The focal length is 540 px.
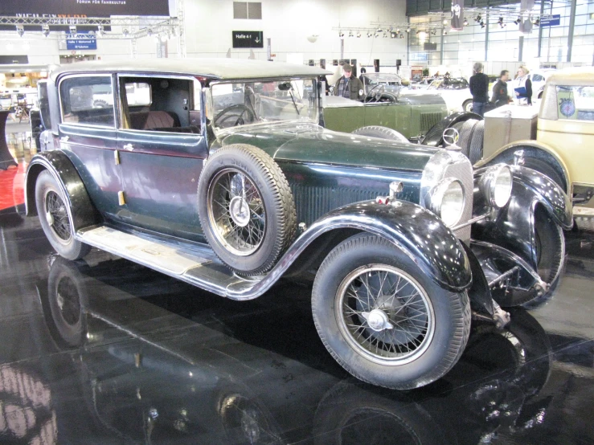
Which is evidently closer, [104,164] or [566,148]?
[104,164]

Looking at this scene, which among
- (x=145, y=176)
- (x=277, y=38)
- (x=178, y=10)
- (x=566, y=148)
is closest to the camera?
(x=145, y=176)

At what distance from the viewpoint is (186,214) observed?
13.5 feet

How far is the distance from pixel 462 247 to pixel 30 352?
2.78m

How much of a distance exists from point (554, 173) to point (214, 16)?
27.0 metres

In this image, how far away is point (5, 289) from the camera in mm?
4594

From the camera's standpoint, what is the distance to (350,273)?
2.97 meters

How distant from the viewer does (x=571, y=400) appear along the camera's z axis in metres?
2.85

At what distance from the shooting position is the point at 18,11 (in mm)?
13180

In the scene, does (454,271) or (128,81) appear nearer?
(454,271)

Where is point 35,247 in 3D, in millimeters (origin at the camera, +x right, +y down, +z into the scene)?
(-2741, 266, 5680)

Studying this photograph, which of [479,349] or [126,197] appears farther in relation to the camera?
[126,197]

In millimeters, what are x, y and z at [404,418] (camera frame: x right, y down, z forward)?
(541, 984, 2721)

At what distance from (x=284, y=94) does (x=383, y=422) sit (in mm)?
2673

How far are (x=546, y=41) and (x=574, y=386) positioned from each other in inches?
1335

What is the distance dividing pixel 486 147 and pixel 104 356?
524 centimetres

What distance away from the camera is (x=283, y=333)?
12.1ft

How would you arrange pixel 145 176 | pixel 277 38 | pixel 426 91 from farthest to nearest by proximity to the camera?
pixel 277 38
pixel 426 91
pixel 145 176

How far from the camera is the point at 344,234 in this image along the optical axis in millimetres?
3182

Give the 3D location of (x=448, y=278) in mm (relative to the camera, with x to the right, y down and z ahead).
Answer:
(723, 267, 2590)

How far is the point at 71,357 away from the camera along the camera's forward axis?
11.3 ft

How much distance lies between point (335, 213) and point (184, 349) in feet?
4.55

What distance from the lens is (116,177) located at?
14.9 ft
